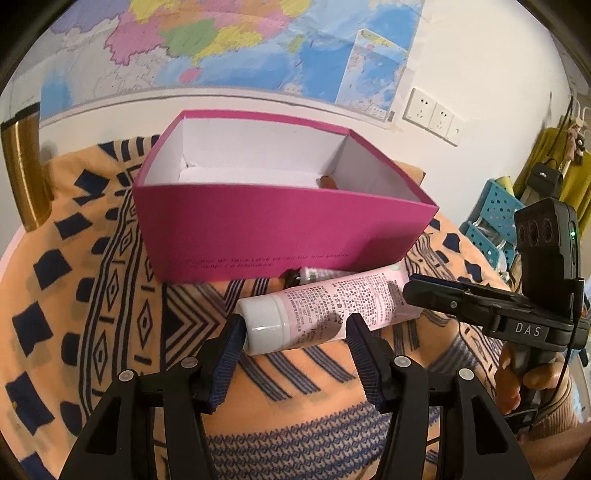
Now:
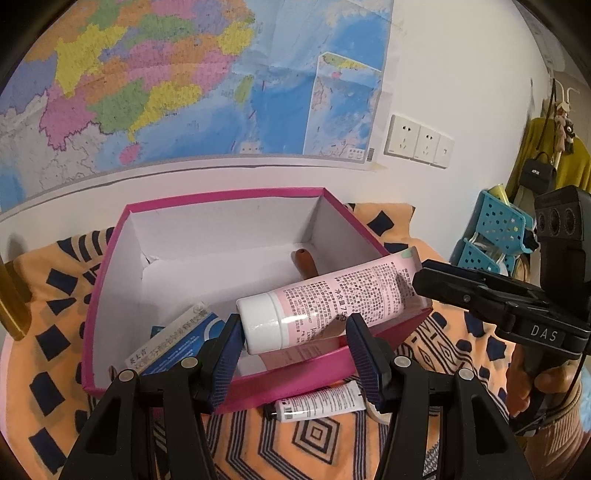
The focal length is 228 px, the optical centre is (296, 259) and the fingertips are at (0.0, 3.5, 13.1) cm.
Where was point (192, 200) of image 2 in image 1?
[242, 116]
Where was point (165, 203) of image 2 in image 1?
[218, 114]
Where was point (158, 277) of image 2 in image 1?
[194, 179]
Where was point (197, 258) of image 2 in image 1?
[233, 170]
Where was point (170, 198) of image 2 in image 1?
[223, 110]
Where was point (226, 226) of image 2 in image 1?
[264, 145]
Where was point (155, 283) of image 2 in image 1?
[191, 183]
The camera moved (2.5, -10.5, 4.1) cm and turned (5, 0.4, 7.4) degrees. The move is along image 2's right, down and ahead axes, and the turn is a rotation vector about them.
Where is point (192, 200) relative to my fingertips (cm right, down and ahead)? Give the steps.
Match in image 1: (242, 116)
Lens distortion: too large to triangulate
Depth by eye ~ 27.1 cm
Right of the camera ~ -13.7 cm
Down from the camera ~ -7.8 cm
From the fingertips = (right, down, depth) - fingertips = (-13.7, -7.8, 27.1) - (0.0, 3.5, 13.1) = (-13.7, -11.3, 14.0) cm
Is that point where the fingertips would close? no
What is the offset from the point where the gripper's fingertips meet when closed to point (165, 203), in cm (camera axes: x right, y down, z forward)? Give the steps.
Match in image 1: (218, 114)
Lens distortion: too large to triangulate
Depth by eye ~ 25.6 cm
Right of the camera ~ -17.1 cm
Down from the camera ~ -7.4 cm
From the fingertips = (right, down, depth) - fingertips = (-17.1, -7.4, 25.6) - (0.0, 3.5, 13.1) = (-17.1, -10.9, 12.5) cm
Is that point where the fingertips would close? no
